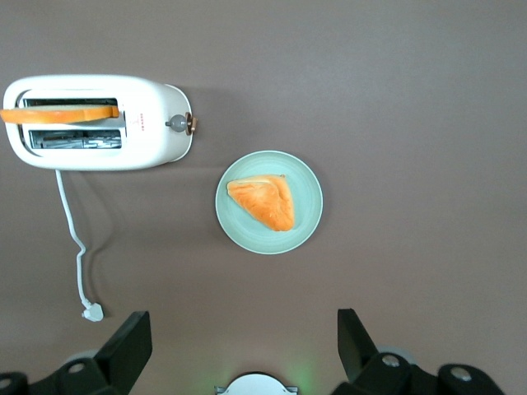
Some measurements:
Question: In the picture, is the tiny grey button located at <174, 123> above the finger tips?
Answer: yes

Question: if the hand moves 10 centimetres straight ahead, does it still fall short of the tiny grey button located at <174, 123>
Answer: yes

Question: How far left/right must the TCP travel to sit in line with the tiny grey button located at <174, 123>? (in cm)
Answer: 12.1 left

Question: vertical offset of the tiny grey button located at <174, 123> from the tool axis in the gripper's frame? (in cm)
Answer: 11.9 up

